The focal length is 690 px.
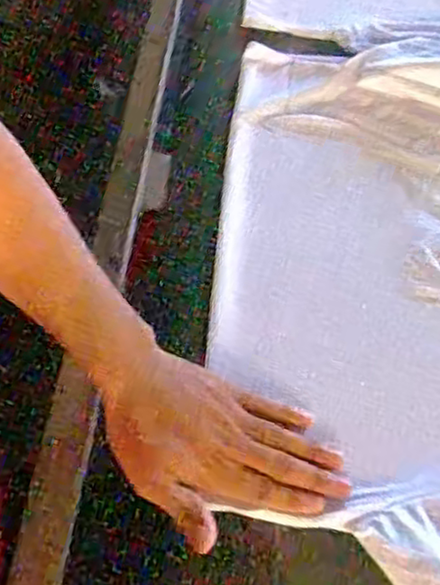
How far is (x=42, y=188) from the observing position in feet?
1.582

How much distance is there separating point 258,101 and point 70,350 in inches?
15.46

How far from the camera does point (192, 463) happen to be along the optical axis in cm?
54.1

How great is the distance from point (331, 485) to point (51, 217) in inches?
11.43

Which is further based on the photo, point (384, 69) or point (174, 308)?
point (384, 69)

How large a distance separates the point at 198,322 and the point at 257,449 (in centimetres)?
19.3

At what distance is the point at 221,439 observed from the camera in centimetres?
55.4

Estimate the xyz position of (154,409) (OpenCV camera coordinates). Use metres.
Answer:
(-0.050, 0.084, 0.538)

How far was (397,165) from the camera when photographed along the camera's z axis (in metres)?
0.747

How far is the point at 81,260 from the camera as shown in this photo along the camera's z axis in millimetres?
508

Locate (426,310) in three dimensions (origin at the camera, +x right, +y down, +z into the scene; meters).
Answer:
(0.190, 0.012, 0.671)

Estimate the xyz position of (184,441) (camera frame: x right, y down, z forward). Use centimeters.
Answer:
(-2.8, 10.6, 54.2)

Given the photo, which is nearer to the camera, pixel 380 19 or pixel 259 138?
pixel 259 138

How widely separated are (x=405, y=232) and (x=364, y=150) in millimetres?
107

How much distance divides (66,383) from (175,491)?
109 mm

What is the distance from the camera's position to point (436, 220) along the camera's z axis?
0.715 metres

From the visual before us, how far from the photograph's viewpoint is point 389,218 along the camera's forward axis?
0.713 m

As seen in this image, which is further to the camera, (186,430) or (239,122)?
(239,122)

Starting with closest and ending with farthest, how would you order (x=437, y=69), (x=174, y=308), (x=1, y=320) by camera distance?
(x=1, y=320) < (x=174, y=308) < (x=437, y=69)

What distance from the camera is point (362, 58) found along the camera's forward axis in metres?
0.809

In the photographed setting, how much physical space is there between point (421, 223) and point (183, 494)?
1.182ft

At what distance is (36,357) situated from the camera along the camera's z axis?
20.65 inches

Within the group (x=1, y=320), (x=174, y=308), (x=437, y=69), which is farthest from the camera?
(x=437, y=69)
